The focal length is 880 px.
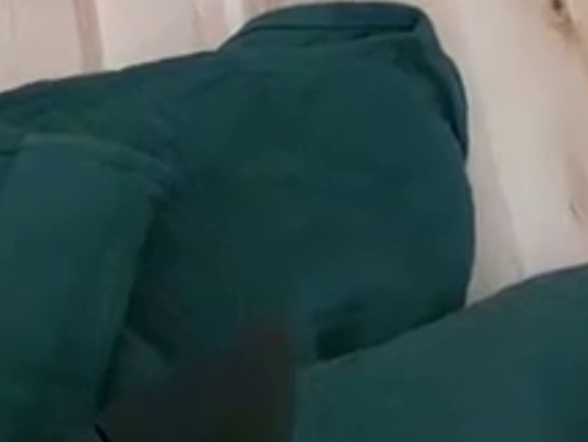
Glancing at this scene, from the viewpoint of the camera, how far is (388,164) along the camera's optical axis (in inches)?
11.70

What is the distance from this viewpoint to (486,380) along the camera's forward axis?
22.7 centimetres

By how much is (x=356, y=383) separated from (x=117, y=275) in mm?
85

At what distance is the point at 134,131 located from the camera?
29.3 centimetres

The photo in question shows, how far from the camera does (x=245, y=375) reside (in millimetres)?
88

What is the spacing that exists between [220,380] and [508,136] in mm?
254

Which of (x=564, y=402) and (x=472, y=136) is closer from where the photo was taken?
(x=564, y=402)

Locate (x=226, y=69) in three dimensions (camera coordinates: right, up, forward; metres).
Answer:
(-0.022, 0.052, 0.305)

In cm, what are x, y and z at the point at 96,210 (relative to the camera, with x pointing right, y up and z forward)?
(-5.7, 0.3, 27.2)

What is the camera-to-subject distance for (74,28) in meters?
0.318

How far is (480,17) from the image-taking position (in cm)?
33.0

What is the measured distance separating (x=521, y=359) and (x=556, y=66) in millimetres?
141

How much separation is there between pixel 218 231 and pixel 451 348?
90 millimetres

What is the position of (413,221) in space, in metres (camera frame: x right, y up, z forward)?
(0.041, 0.000, 0.292)

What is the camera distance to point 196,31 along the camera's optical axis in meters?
0.321

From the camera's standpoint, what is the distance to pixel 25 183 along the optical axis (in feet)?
0.898

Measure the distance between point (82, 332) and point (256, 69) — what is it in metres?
0.105

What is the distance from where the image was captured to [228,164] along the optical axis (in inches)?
11.58
